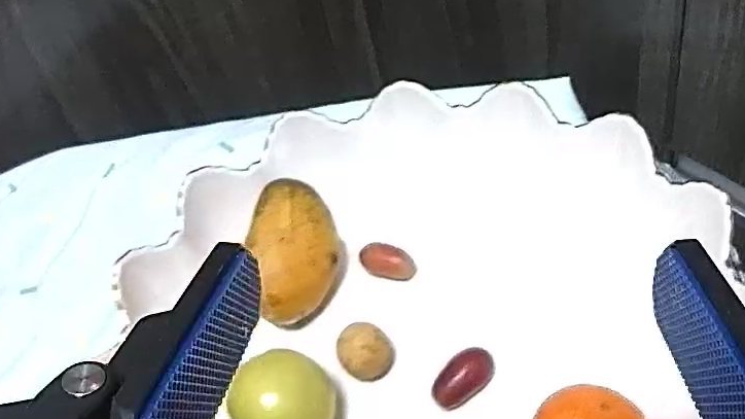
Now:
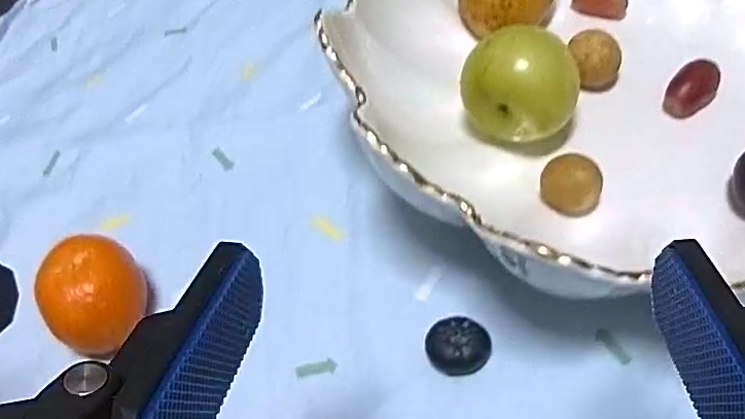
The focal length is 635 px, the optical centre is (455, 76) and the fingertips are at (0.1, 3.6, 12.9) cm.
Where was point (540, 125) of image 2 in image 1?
out of view
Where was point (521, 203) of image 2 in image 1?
out of view
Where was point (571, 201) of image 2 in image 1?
out of view
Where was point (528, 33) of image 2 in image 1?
[282, 354]
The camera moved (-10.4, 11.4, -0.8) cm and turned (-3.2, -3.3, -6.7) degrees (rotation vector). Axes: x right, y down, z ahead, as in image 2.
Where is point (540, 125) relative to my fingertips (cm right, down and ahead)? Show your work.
Match in image 1: out of view, so can't triangulate
Depth by eye: about 24.6 cm
Right of the camera = (x - centre x) * depth / focal length = (540 - 455) * 24.6 / 635 = 3.3 cm
Down from the camera = (y - centre y) * depth / focal length = (125 - 76) * 24.6 / 635 = 1.9 cm
From the fingertips = (right, down, depth) - fingertips = (3.3, 1.9, 24.6) - (0.1, 3.6, 12.9) = (3.2, -1.7, 11.7) cm
Is that point where the fingertips would close? no
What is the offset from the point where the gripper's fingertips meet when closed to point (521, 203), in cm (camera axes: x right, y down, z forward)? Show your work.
Match in image 1: out of view, so can't triangulate
Depth by eye: about 23.9 cm
Right of the camera = (x - centre x) * depth / focal length = (521 - 455) * 23.9 / 635 = 2.5 cm
Down from the camera = (y - centre y) * depth / focal length = (203 - 76) * 23.9 / 635 = 4.8 cm
From the fingertips = (right, down, depth) - fingertips = (2.5, 4.8, 23.9) - (0.1, 3.6, 12.9) = (2.4, 1.2, 11.0) cm
Is that point where the fingertips would close? no
